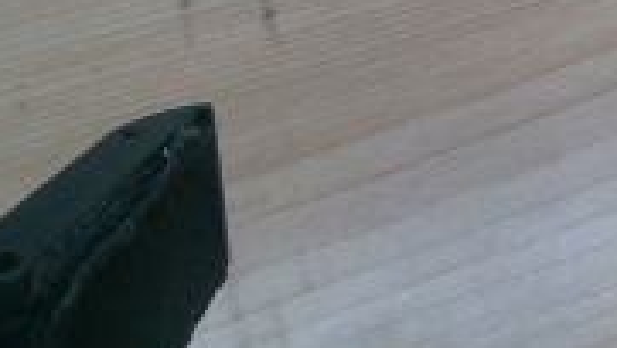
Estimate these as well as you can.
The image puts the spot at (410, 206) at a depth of 169 millimeters.
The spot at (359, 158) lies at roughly 176 millimeters from the camera.
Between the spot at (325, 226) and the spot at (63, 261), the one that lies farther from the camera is the spot at (325, 226).
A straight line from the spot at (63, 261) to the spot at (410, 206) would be 108 millimeters long.
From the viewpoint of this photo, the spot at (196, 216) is 91 millimeters away.
